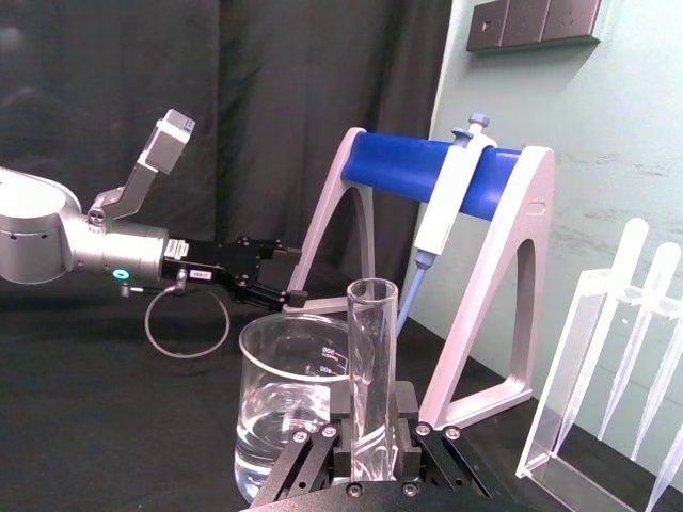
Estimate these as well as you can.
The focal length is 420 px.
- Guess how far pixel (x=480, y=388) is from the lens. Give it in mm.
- 494 millimeters
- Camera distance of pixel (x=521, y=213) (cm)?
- 36.0 centimeters
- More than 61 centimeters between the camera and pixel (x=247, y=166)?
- yep
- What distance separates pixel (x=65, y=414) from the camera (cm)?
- 35.4 centimeters
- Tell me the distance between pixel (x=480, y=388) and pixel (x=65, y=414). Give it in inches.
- 16.7 inches
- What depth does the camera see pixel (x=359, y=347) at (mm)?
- 137 millimeters
